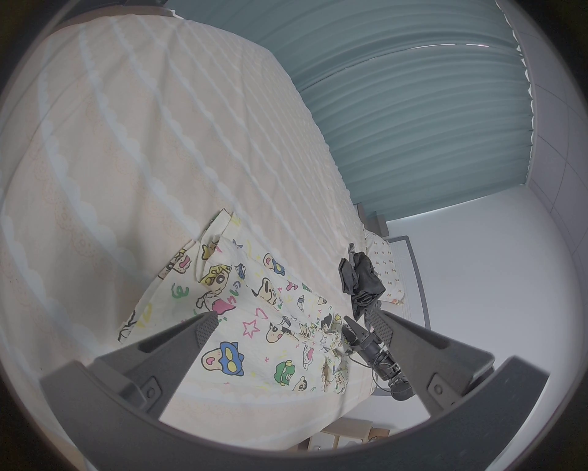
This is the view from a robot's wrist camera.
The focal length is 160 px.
Estimate, in the real 3D scene, the distance from the spot at 278,380 to the spot at 391,220. (Unit: cm) No need to be exact. Tell me briefly.
=> Around 211 cm.
What's the distance between the spot at 357,216 and the spot at 229,143 in cm? No need to be exact. Tell me briefly.
=> Somewhere around 135 cm.
What depth does the camera see the spot at 278,380 at in cm? No need to be exact. Answer in a sentence.
=> It's about 19 cm away.
At what distance from the camera does the spot at 381,165 appear in cm? No need to be exact. Tell me briefly.
=> 131 cm from the camera.
